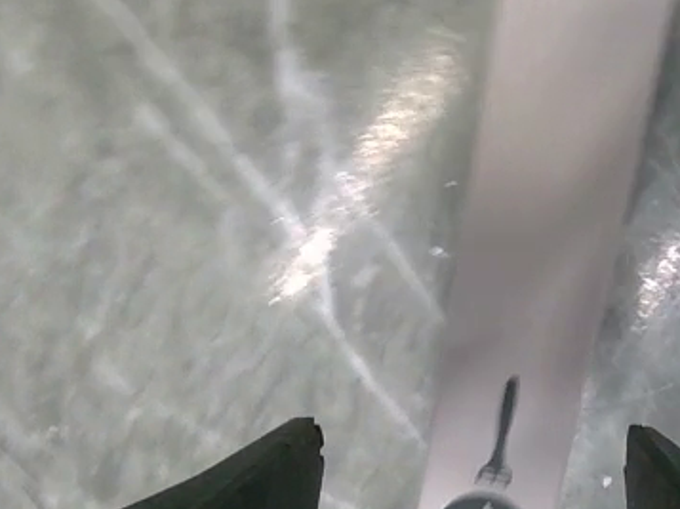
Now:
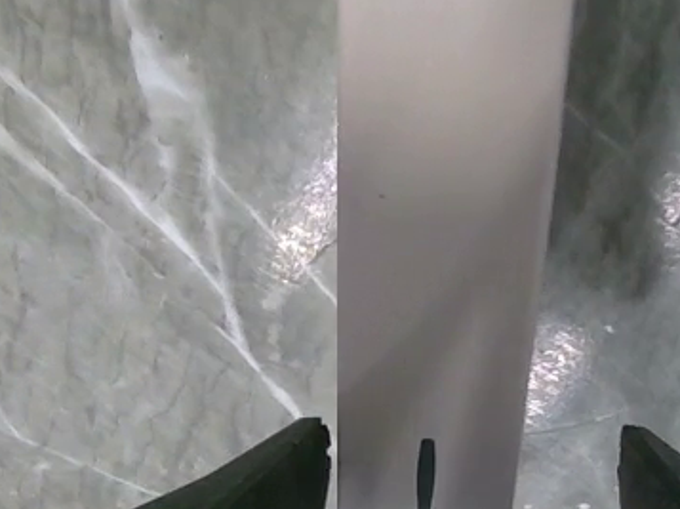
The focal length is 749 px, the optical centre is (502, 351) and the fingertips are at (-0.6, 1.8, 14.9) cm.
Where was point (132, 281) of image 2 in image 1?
[245, 252]
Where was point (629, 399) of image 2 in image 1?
[653, 384]
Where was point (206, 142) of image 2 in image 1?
[327, 140]
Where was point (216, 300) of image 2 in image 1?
[314, 274]
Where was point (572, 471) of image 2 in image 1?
[599, 447]
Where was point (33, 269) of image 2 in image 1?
[161, 236]
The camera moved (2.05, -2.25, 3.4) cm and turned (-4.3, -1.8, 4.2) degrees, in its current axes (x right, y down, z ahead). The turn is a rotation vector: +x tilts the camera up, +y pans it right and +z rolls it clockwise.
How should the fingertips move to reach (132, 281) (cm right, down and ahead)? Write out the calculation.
In image 1: (245, 252)
Lens distortion: small
Corrected for the turn = (245, 252) rotated by (4.3, 1.8, -4.2) degrees = (260, 214)
Disparity in x = 260 − 132 = 128 px
Pixels from centre = 260 − 502 = -242 px
Depth = (focal length × move right − pixels from centre × move ahead) / disparity = (749 × 2.05 − (-242) × 3.4) / 128 = (1535.45 − (-822.8)) / 128 = 2358.25 / 128 = 18.4 cm
Right of the camera = (x − centre x) × depth / focal length = (132 − 502) × 18.4 / 749 = -9.1 cm
Down from the camera = (y − centre y) × depth / focal length = (281 − 351) × 18.4 / 749 = -1.7 cm
From the fingertips = (right, down, depth) − fingertips = (-9.1, -1.7, 18.4) − (-0.6, 1.8, 14.9) = (-8.5, -3.5, 3.5) cm
Would the fingertips close on that exact spot? no
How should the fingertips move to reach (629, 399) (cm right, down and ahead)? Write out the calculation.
In image 1: (653, 384)
Lens distortion: small
Corrected for the turn = (653, 384) rotated by (4.3, 1.8, -4.2) degrees = (678, 316)
Disparity in y = 316 − 399 = -83 px
Pixels from centre = 316 − 351 = -35 px
Depth = (focal length × move down − pixels from centre × move ahead) / disparity = (749 × (-2.25) − (-35) × 3.4) / (-83) = (-1685.25 − (-119)) / (-83) = -1566.25 / (-83) = 18.9 cm
Right of the camera = (x − centre x) × depth / focal length = (629 − 502) × 18.9 / 749 = 3.2 cm
Down from the camera = (y − centre y) × depth / focal length = (399 − 351) × 18.9 / 749 = 1.2 cm
From the fingertips = (right, down, depth) − fingertips = (3.2, 1.2, 18.9) − (-0.6, 1.8, 14.9) = (3.8, -0.6, 4.0) cm
Would the fingertips close on that exact spot? no
